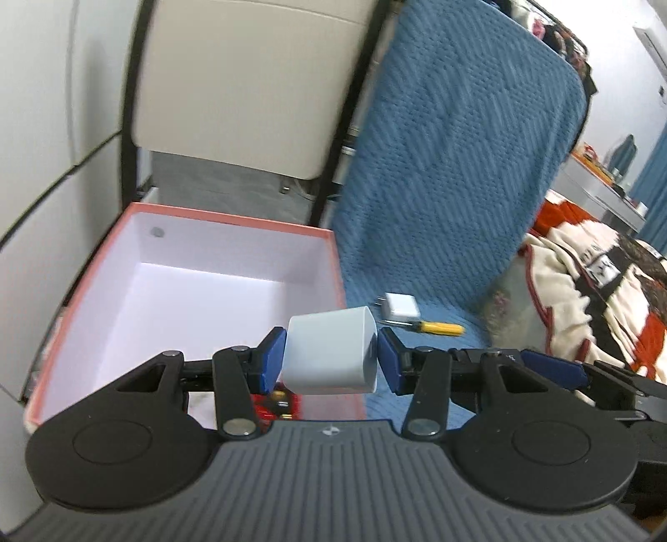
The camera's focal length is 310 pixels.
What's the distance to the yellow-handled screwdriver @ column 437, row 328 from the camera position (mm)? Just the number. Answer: 560
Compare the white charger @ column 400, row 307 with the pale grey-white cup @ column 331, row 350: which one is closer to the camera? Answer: pale grey-white cup
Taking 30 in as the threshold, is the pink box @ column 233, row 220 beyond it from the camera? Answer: No.
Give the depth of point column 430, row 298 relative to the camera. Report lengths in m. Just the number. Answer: 0.614
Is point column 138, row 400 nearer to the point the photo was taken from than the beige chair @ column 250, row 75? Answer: Yes.
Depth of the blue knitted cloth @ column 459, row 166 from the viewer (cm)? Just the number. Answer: 45.3
